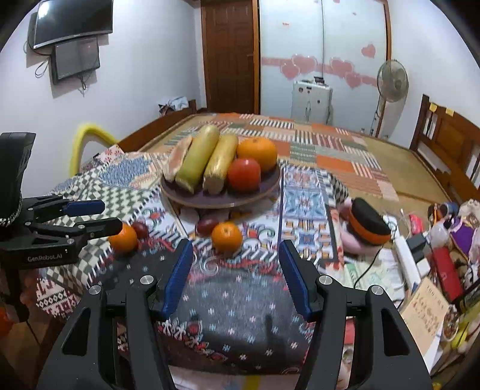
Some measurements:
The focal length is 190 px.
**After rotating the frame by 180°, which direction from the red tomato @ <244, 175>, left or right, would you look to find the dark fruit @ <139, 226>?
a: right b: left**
a: right

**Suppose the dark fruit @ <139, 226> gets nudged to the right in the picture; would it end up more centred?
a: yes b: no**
a: yes

